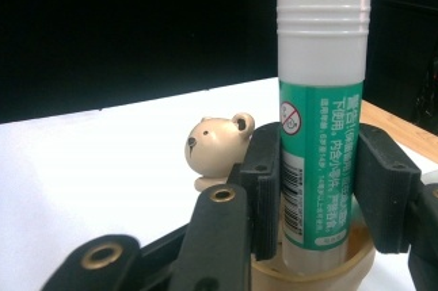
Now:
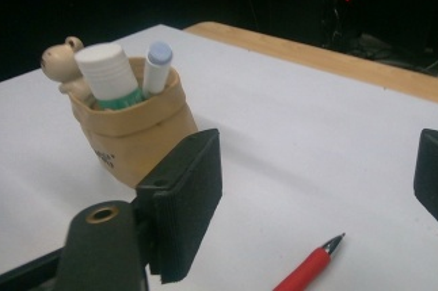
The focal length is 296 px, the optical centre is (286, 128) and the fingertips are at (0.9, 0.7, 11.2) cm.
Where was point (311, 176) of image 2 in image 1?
out of view
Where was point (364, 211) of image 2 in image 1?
out of view
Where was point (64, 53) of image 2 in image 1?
[226, 135]
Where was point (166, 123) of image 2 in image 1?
out of view
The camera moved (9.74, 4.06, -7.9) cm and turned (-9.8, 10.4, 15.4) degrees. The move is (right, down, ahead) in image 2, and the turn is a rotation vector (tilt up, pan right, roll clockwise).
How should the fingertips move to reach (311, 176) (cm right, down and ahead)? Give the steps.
In image 1: out of view, so can't triangulate
Depth ~ 23.6 cm
Right of the camera = (x - centre x) * depth / focal length = (311 - 286) * 23.6 / 296 = 2.0 cm
Down from the camera = (y - centre y) * depth / focal length = (176 - 128) * 23.6 / 296 = 3.8 cm
From the fingertips = (right, down, depth) - fingertips = (2.0, 3.8, 23.6) - (0.9, 0.7, 11.2) = (1.1, 3.1, 12.4) cm
Between the fingers? no
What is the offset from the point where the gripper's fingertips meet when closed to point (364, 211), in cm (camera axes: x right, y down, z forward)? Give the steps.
In image 1: out of view, so can't triangulate
Depth ~ 20.9 cm
Right of the camera = (x - centre x) * depth / focal length = (364 - 286) * 20.9 / 296 = 5.5 cm
Down from the camera = (y - centre y) * depth / focal length = (211 - 128) * 20.9 / 296 = 5.9 cm
From the fingertips = (right, down, depth) - fingertips = (5.5, 5.9, 20.9) - (0.9, 0.7, 11.2) = (4.6, 5.2, 9.7) cm
Between the fingers? no
